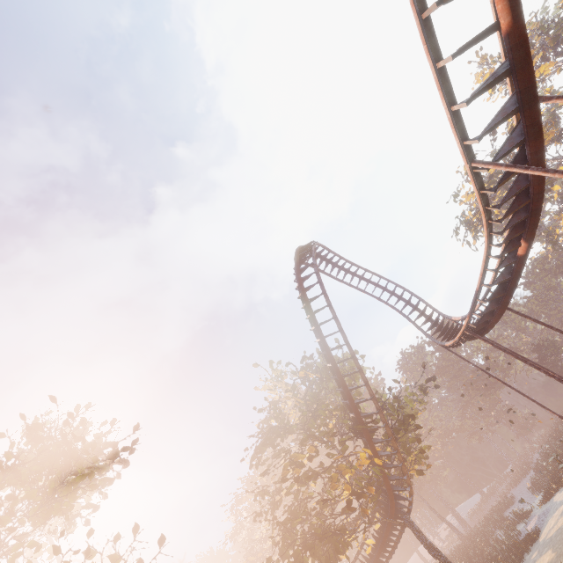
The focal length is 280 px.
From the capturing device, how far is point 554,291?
60188mm

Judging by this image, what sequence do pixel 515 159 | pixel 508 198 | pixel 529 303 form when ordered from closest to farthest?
pixel 515 159 < pixel 508 198 < pixel 529 303

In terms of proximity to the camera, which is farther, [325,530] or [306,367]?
[306,367]

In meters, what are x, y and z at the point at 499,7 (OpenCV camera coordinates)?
(4.27, -5.37, 5.52)

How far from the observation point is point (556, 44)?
130 feet

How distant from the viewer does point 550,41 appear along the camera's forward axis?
39375 mm

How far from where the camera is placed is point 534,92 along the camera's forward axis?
615 centimetres

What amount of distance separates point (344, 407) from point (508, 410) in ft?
56.3

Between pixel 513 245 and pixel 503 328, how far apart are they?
67829 mm

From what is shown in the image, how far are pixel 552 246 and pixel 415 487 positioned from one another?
48.8 metres

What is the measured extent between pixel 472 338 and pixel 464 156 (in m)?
13.2

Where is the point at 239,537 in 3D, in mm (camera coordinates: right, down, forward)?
(-11105, 67916, 74812)

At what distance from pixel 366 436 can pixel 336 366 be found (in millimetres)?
4632

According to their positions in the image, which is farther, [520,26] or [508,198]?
[508,198]

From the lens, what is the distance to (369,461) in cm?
1683

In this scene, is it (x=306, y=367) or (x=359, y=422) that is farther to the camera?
(x=306, y=367)

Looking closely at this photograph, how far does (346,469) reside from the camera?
1733cm

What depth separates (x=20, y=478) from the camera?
10164mm

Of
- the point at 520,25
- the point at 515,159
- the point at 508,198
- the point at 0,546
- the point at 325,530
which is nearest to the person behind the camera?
the point at 520,25

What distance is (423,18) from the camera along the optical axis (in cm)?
583

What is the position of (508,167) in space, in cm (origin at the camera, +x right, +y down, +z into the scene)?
(550, -276, 681)

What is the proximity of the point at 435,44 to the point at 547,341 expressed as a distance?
197ft

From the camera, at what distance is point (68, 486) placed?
1126 cm
